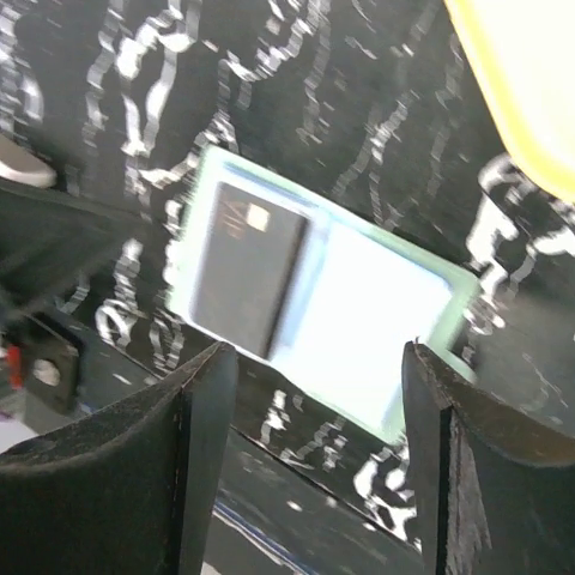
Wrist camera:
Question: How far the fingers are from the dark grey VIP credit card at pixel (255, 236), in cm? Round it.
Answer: 13 cm

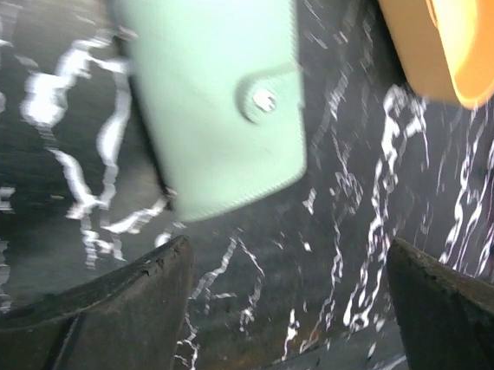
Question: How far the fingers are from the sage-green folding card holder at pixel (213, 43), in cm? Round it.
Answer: 9 cm

